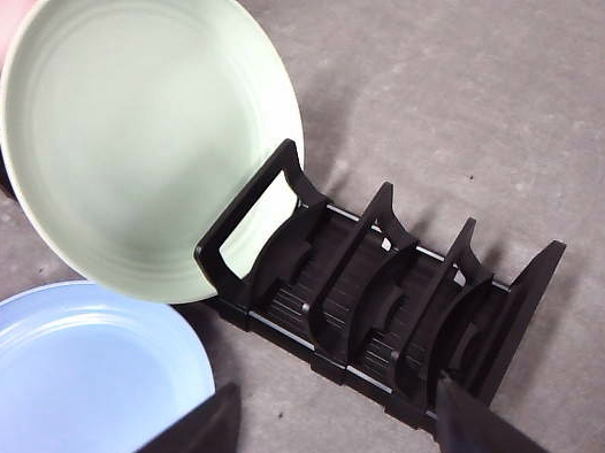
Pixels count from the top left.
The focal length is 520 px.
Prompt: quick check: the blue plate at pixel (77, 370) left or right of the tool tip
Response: left

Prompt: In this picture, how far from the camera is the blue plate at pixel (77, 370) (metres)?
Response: 0.347

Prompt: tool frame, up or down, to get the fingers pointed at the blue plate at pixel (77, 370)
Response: down

